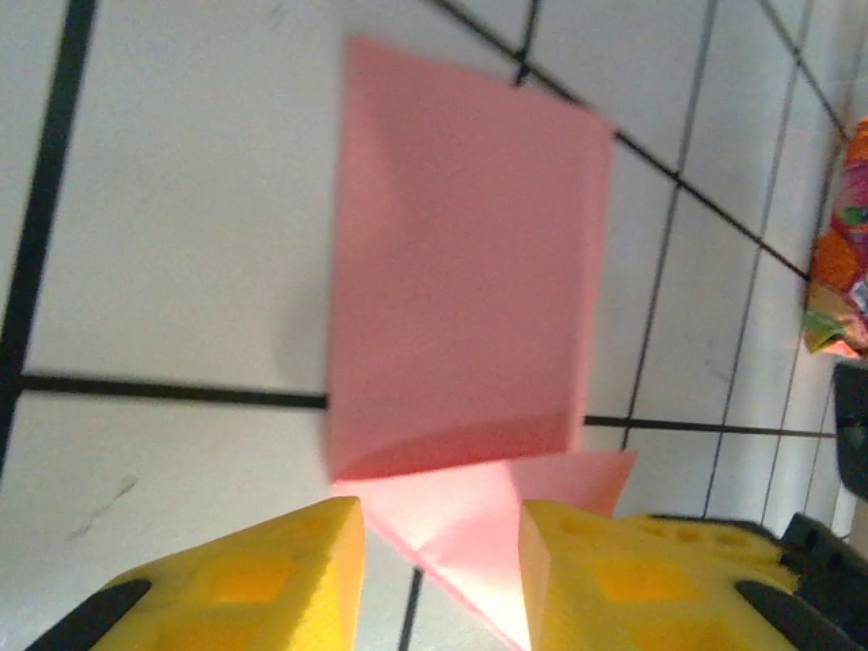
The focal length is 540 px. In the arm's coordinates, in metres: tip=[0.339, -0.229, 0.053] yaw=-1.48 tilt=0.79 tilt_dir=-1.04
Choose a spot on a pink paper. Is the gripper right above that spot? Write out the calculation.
Pink paper: pixel (475, 189)
Going straight down, the gripper lands at: (317, 456)
Gap right in the picture: about 0.049 m
Gap up in the picture: about 0.064 m
Picture right, in the arm's axes = (cos(yaw), sin(yaw)) = (cos(-1.48), sin(-1.48)) = (0.091, -0.996)
Picture up, in the arm's axes = (-sin(yaw), cos(yaw)) = (0.996, 0.091)
Move = gap right * picture right + gap up * picture up = 0.049 * (0.091, -0.996) + 0.064 * (0.996, 0.091) = (0.068, -0.043) m
New position = tip + move = (0.339, -0.229) + (0.068, -0.043) = (0.407, -0.272) m
Length of the move = sqrt(0.068^2 + (-0.043)^2) = 0.080 m
Lined up (within 0.02 m)? 0.080 >= 0.02, so no
